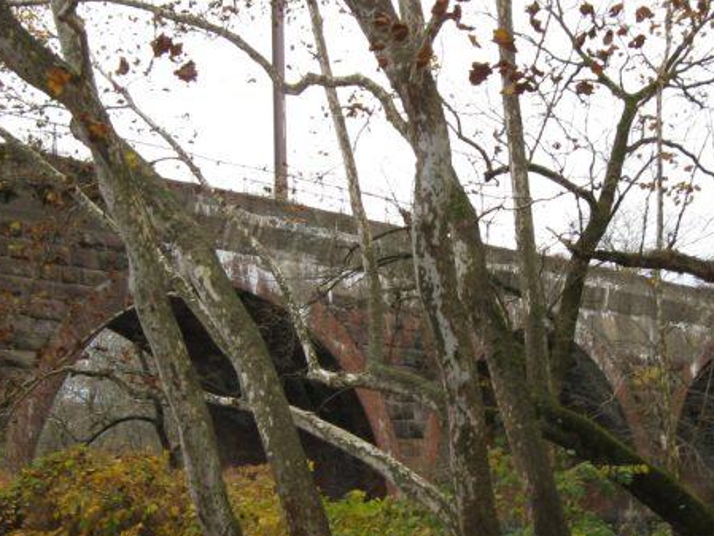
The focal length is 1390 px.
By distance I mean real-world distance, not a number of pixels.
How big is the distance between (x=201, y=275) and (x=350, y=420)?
10522 millimetres

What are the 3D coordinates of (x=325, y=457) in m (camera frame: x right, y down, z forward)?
(-0.42, 2.50, 18.42)

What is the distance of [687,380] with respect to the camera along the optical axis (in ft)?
63.0

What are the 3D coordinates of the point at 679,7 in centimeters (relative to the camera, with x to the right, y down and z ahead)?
(194, -157, 830)

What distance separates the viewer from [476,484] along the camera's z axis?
715 cm

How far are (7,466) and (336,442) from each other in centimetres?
440

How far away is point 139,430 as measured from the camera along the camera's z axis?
31221mm

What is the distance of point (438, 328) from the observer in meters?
7.21

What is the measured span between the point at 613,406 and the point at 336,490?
429 cm

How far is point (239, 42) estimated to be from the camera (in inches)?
369

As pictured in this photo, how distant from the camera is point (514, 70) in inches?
284

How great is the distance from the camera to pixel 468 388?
7.17 metres

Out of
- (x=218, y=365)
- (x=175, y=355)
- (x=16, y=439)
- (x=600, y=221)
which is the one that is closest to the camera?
(x=175, y=355)

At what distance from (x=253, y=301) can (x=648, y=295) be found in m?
6.64

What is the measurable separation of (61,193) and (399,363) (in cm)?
580

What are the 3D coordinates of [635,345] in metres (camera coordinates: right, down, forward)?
(3.91, 1.09, 19.33)

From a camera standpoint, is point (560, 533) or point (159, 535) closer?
point (560, 533)

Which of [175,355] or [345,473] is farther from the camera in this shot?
[345,473]

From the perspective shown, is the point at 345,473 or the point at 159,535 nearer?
the point at 159,535

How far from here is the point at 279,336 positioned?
16.2m

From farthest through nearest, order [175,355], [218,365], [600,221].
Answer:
[218,365] > [600,221] > [175,355]

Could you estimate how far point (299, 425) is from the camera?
984 centimetres

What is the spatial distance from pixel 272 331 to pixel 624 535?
5.11 m
